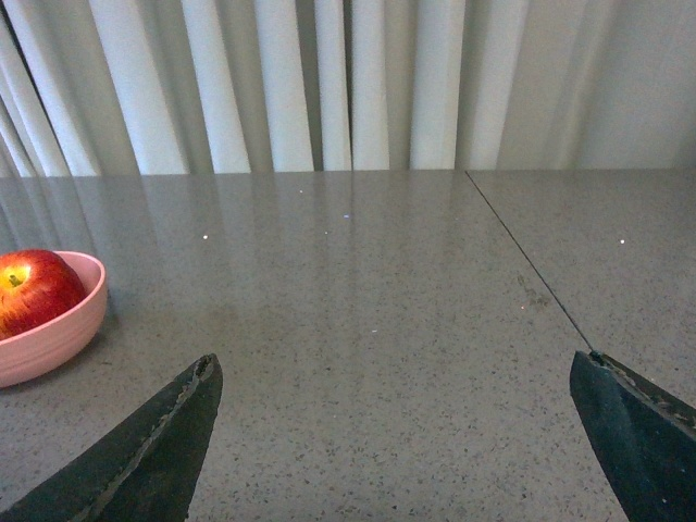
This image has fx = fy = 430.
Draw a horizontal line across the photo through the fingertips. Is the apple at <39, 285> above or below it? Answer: Above.
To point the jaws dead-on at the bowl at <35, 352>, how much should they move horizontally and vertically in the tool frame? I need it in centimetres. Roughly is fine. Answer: Left by 21 cm; down by 12 cm.
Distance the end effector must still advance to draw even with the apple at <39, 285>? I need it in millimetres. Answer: About 190 mm.
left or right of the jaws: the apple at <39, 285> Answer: Left.
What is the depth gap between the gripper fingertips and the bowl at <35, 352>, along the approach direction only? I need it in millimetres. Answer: About 140 mm.
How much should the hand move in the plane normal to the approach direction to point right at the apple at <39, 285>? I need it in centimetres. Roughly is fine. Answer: Left by 24 cm; down by 10 cm.
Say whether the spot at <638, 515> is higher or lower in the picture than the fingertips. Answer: Lower.
